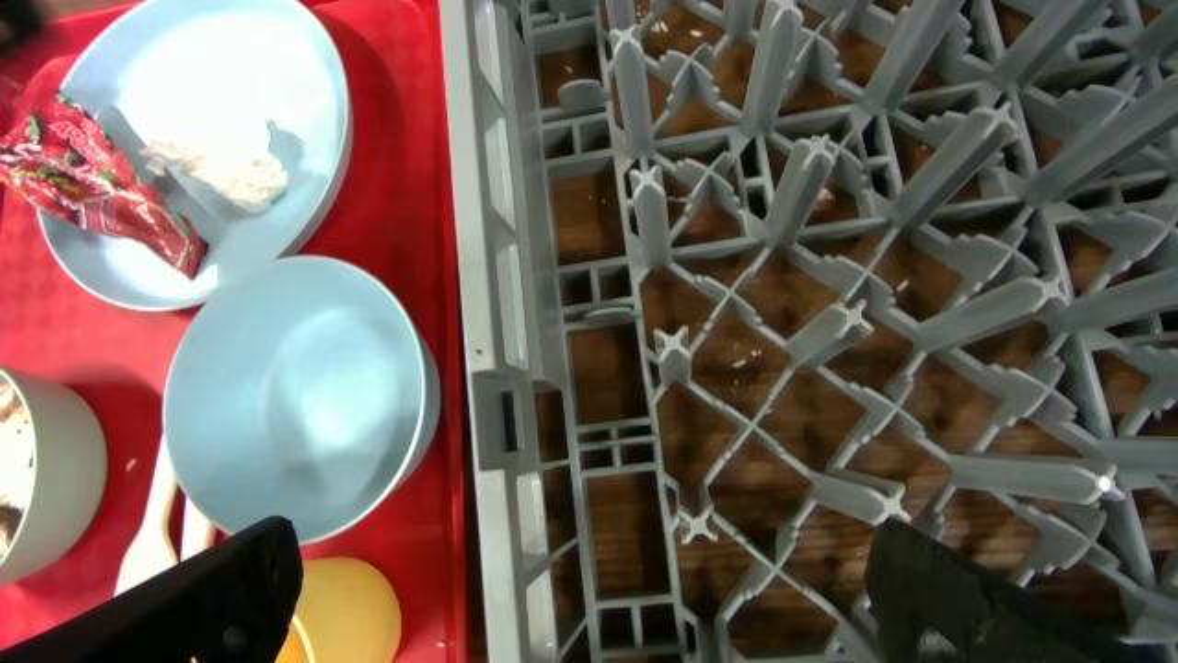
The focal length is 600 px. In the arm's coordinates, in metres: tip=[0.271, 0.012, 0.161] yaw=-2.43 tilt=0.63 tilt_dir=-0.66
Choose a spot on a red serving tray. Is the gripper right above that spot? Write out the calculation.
Red serving tray: pixel (80, 341)
Spot straight below the gripper: (639, 484)
Offset right in the image ≈ -0.302 m
Offset up in the image ≈ 0.069 m
Image right, in the arm's axes = (cos(yaw), sin(yaw)) = (cos(-2.43), sin(-2.43)) = (-0.757, -0.653)
Image up, in the arm's axes = (-sin(yaw), cos(yaw)) = (0.653, -0.757)
Move = offset right · image right + offset up · image up = -0.302 · (-0.757, -0.653) + 0.069 · (0.653, -0.757) = (0.274, 0.145) m
Goal = tip + move = (0.271, 0.012) + (0.274, 0.145) = (0.545, 0.157) m
Length of the move = √(0.274² + 0.145²) = 0.310 m
Lined up (within 0.02 m)? 0.310 ≥ 0.02, so no
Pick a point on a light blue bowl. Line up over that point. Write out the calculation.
Light blue bowl: pixel (300, 396)
Spot straight below the gripper: (639, 484)
Offset right in the image ≈ -0.165 m
Offset up in the image ≈ 0.038 m
Image right, in the arm's axes = (cos(yaw), sin(yaw)) = (cos(-2.43), sin(-2.43)) = (-0.757, -0.653)
Image up, in the arm's axes = (-sin(yaw), cos(yaw)) = (0.653, -0.757)
Move = offset right · image right + offset up · image up = -0.165 · (-0.757, -0.653) + 0.038 · (0.653, -0.757) = (0.150, 0.079) m
Goal = tip + move = (0.271, 0.012) + (0.150, 0.079) = (0.421, 0.091) m
Length of the move = √(0.150² + 0.079²) = 0.170 m
Lined up before moving (within 0.02 m)? 0.170 ≥ 0.02, so no
